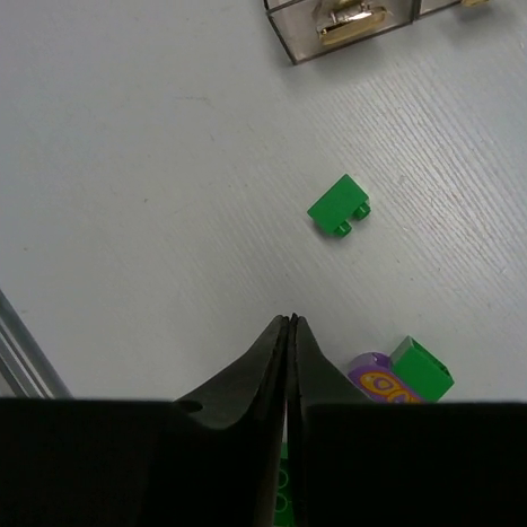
What depth would a depth sensor at the camera report for the small green lego at pixel (x=339, y=207)? Answer: Approximately 252 millimeters
